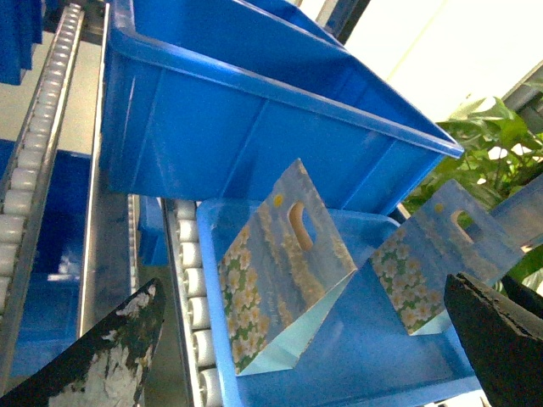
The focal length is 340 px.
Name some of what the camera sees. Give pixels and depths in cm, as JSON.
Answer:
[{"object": "flower gift bag", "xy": [280, 271], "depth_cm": 27.5}]

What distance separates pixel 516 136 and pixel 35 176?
1.37m

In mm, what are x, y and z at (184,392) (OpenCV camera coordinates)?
(-88, 167, 313)

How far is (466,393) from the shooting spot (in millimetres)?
357

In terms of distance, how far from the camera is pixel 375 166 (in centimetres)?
45.7

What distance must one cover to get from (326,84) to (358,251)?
39.7 cm

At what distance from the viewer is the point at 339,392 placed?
32.5 cm

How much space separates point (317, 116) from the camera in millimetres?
361

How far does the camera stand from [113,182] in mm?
353

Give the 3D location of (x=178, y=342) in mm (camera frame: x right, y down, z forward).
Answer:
(-99, 129, 333)

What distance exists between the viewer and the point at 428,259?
0.41 metres

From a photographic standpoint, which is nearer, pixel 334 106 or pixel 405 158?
pixel 334 106

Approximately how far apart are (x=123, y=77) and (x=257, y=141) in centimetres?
13.8

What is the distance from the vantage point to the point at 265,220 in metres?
0.31

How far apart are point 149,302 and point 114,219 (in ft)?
0.94

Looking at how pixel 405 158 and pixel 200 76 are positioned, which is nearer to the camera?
pixel 200 76

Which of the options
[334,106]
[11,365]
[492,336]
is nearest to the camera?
[492,336]

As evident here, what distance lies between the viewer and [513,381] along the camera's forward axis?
0.08 meters
